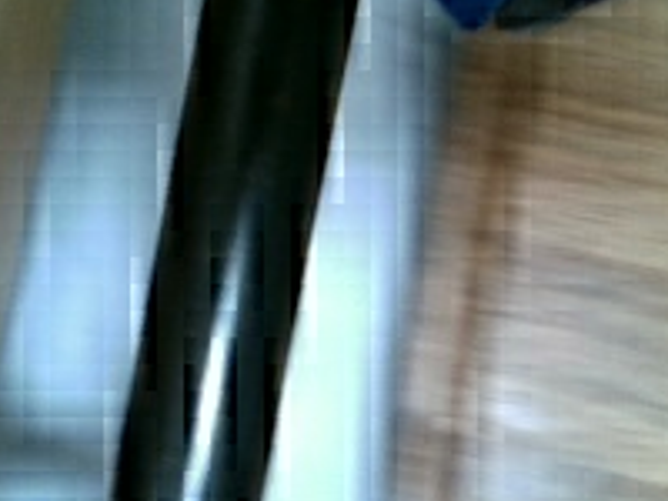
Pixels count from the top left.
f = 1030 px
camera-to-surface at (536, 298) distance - 21.2 cm
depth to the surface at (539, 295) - 21.2 cm
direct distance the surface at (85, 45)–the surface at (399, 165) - 7.2 cm
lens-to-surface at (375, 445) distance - 21.3 cm
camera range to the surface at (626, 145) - 21.3 cm
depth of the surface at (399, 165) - 21.7 cm
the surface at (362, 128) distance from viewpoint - 21.9 cm
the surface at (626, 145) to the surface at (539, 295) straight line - 3.5 cm
